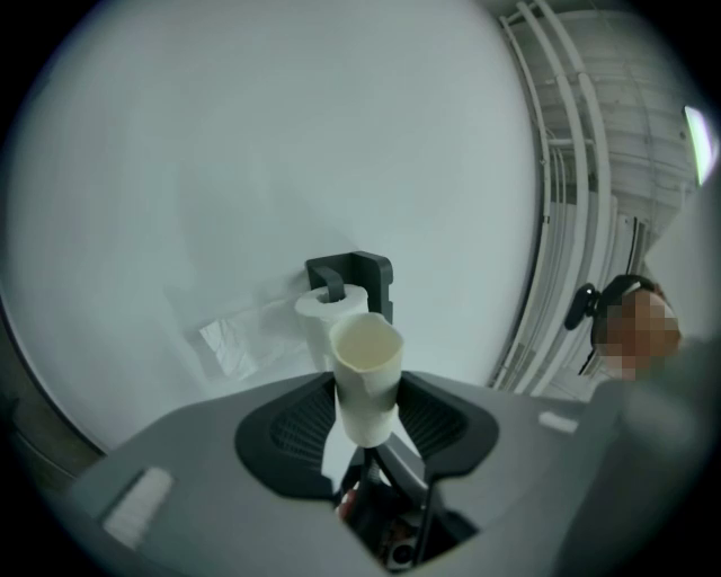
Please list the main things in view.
Gripper, cream tube, white roll, black holder, pale wall, white pipes, person with headset
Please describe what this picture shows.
A gripper with black fingers holds a cream-coloured tube in front of a white roll on a black holder mounted on a pale wall, while a person wearing a headset is partly visible at the right.
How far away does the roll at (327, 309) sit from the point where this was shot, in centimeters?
approx. 18.7 cm
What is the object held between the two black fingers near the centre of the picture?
It is a hollow, cream-coloured tube.
